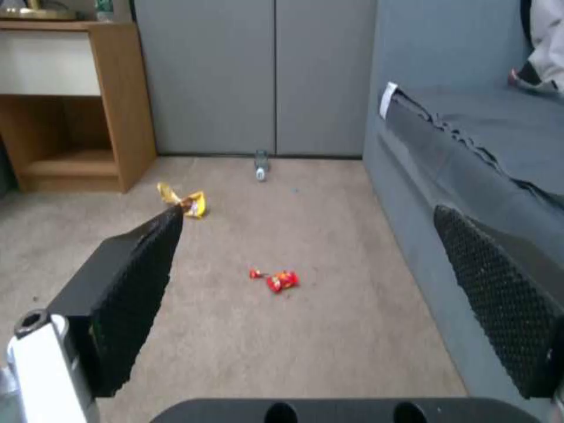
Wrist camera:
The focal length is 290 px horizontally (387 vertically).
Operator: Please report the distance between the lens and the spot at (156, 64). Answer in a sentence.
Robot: The range from the camera to the spot at (156, 64) is 4.1 ft.
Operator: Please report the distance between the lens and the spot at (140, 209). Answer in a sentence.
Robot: The range from the camera to the spot at (140, 209) is 3.4 ft.
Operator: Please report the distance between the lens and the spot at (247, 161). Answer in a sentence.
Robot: The range from the camera to the spot at (247, 161) is 4.5 ft.
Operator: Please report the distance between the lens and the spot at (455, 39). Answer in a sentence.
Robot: The range from the camera to the spot at (455, 39) is 3.3 ft.
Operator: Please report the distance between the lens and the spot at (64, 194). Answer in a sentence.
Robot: The range from the camera to the spot at (64, 194) is 3.6 ft.
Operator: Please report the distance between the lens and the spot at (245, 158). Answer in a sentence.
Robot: The range from the camera to the spot at (245, 158) is 4.5 ft.
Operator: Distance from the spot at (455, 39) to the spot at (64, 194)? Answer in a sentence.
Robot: The direct distance between the spot at (64, 194) and the spot at (455, 39) works out to 4.9 ft.
